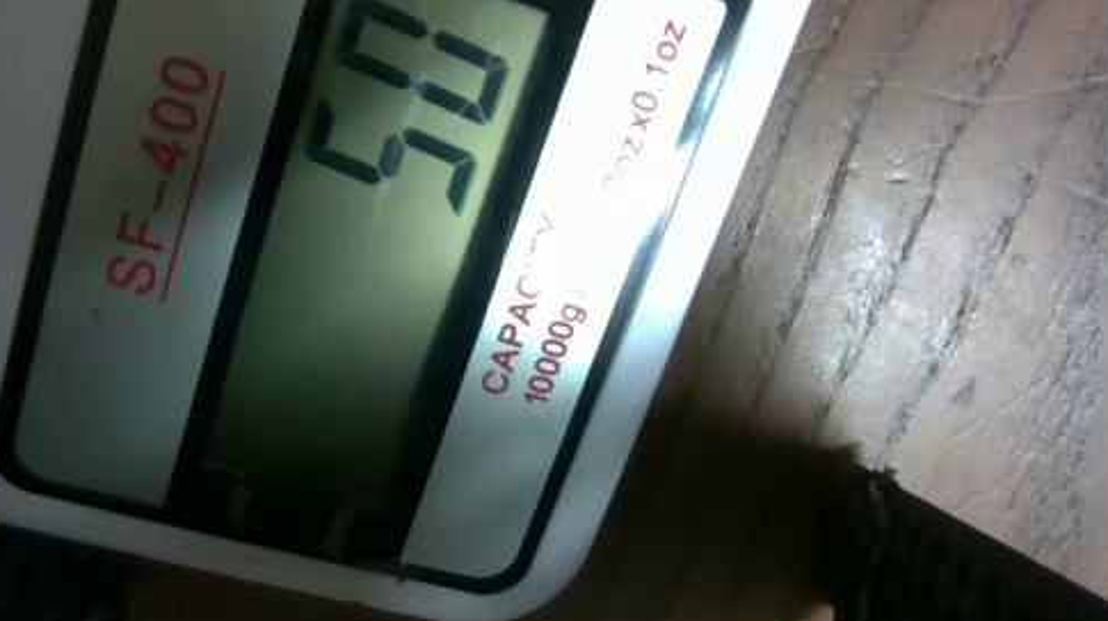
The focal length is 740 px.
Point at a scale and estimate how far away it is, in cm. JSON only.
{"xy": [257, 135], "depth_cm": 7.0}
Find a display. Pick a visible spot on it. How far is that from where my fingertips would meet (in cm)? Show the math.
Where the fingertips would meet: at (478, 526), depth: about 9.5 cm
Display: at (428, 46), depth: about 7.0 cm
Ahead = object depth - fingertip depth = 7.0 - 9.5 = -2.5 cm
Right of the fingertips: about -0.4 cm
Down from the fingertips: about -5.4 cm
Straight-line distance = sqrt(ahead^2 + right^2 + down^2) = sqrt((-2.5)^2 + (-0.4)^2 + (-5.4)^2) = 6.0 cm
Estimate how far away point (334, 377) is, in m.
0.076
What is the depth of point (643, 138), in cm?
7.3
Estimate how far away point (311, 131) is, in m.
0.071
